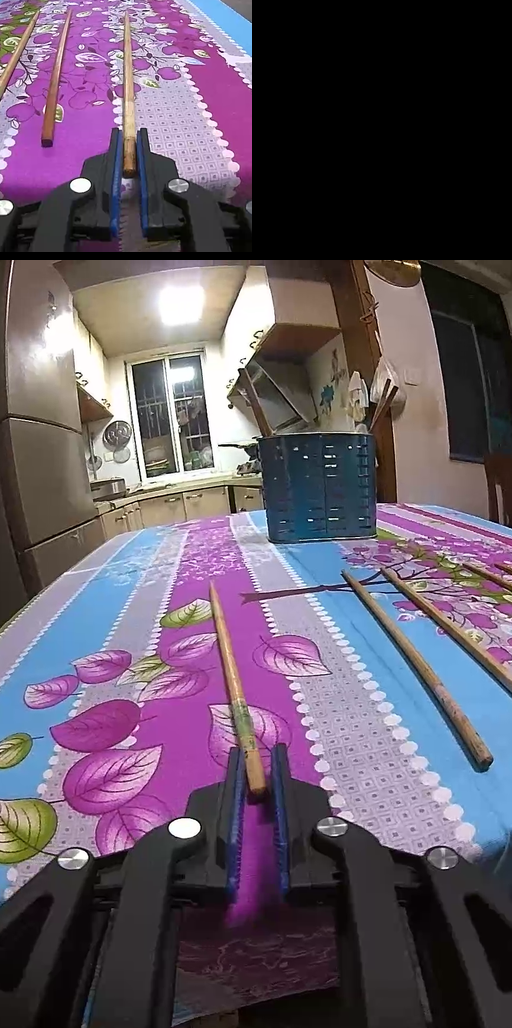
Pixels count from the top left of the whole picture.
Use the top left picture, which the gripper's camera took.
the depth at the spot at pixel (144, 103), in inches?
6.5 inches.
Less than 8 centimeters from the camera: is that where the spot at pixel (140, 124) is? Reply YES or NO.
NO.
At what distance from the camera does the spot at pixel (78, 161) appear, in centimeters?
12.9 centimeters.
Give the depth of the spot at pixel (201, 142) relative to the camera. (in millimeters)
139 millimeters.
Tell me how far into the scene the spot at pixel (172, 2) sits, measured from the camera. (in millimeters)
354 millimeters.
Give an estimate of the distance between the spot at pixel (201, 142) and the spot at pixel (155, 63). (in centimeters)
9.2 centimeters.
